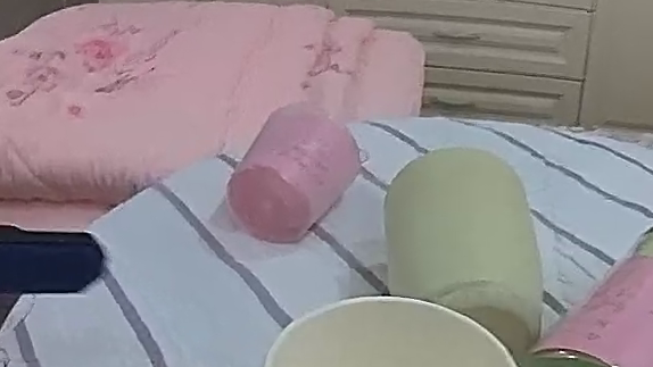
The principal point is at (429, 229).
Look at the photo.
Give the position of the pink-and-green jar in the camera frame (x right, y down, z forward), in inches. (3.2, 1.4, 9.9)
